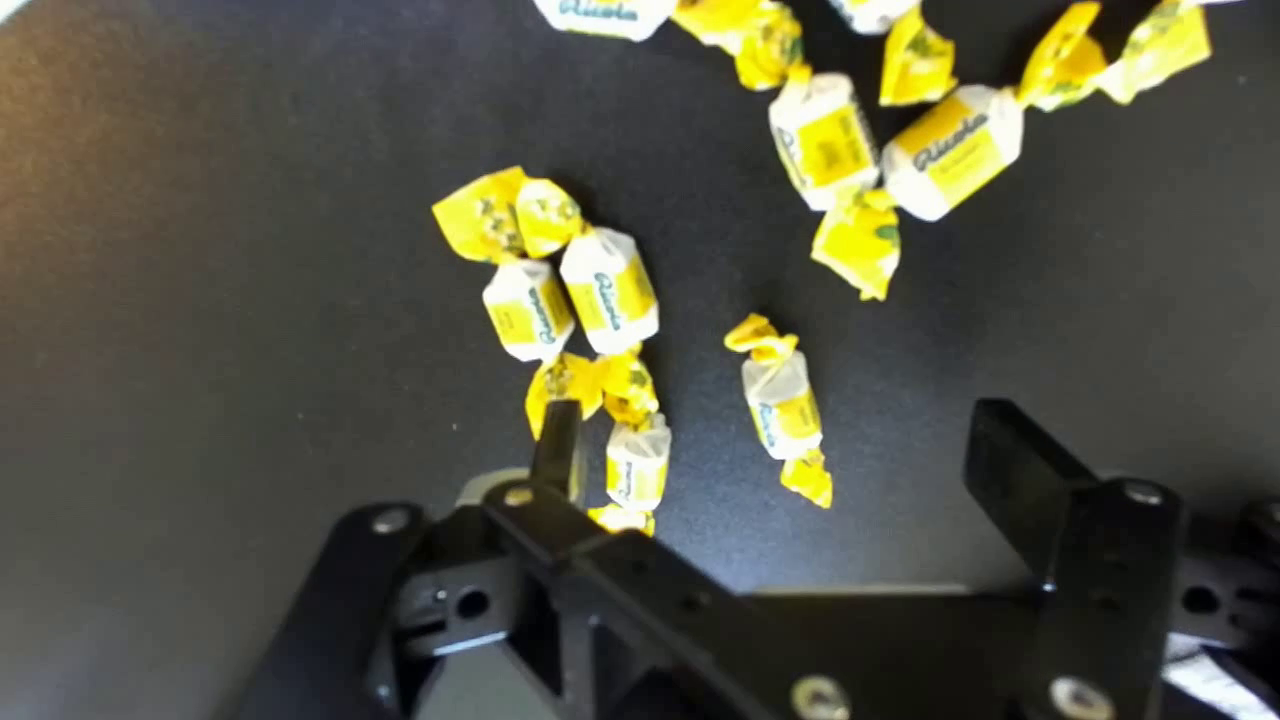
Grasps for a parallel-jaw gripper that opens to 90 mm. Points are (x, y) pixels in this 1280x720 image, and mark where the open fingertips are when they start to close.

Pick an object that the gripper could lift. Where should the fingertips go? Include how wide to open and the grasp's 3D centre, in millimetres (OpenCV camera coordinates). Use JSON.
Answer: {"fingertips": [[474, 367], [713, 321]], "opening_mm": 62, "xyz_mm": [-14, -4, 178]}

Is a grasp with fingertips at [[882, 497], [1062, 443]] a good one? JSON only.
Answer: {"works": false, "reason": "misses"}

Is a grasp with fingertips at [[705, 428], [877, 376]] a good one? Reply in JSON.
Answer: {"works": true}

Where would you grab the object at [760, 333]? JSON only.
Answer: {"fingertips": [[720, 436], [867, 404]]}

